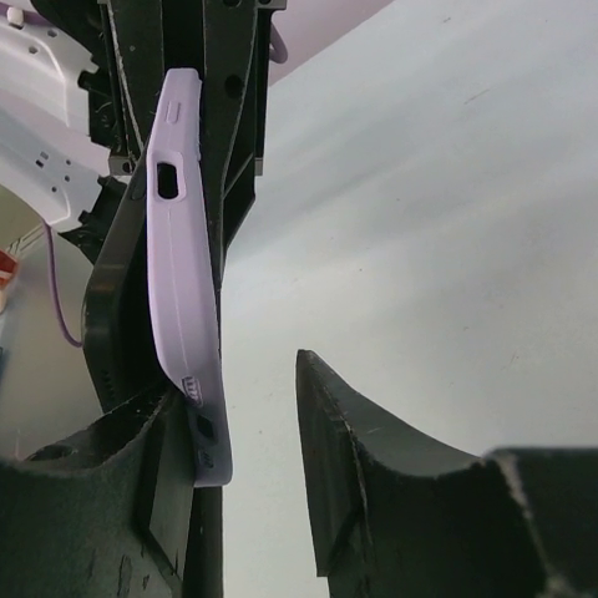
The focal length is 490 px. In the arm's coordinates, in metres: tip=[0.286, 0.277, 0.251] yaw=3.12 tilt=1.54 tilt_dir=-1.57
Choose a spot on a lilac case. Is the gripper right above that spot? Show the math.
Lilac case: pixel (185, 318)
Where the gripper would land: (463, 513)
Gap right in the picture ≈ 0.010 m (measured parallel to the ground, though from here the point appears left of the landing spot)
Gap up in the picture ≈ -0.012 m (measured parallel to the ground, though from here the point appears above the landing spot)
Picture right, in the arm's axes = (cos(yaw), sin(yaw)) = (cos(3.12), sin(3.12)) = (-1.000, 0.022)
Picture up, in the arm's axes = (-sin(yaw), cos(yaw)) = (-0.022, -1.000)
Move = gap right × picture right + gap up × picture up = 0.010 × (-1.000, 0.022) + (-0.012) × (-0.022, -1.000) = (-0.010, 0.012) m
Target = tip + move = (0.286, 0.277) + (-0.010, 0.012) = (0.276, 0.289) m
Length of the move = √((-0.010)² + 0.012²) = 0.016 m
Lined up (within 0.02 m)? 0.016 < 0.02, so yes
